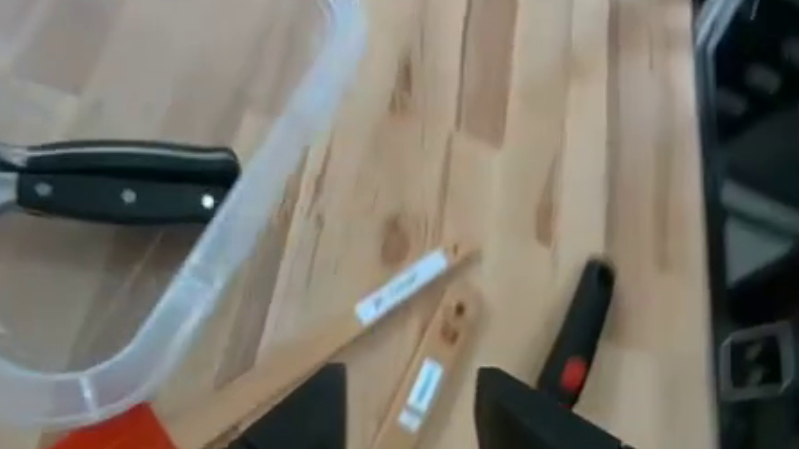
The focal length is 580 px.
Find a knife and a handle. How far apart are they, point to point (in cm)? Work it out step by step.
Knife: pixel (119, 182), depth: about 27.6 cm
Handle: pixel (88, 198), depth: about 27.1 cm
Gap in the image plane: about 1.5 cm
Depth gap = 27.6 - 27.1 = 0.5 cm
Total distance = sqrt(gap in the image plane^2 + depth gap^2) = sqrt(1.5^2 + 0.5^2) = 1.6 cm
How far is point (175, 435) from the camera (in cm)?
28.5
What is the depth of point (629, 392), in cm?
38.3
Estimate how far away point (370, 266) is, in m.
0.35
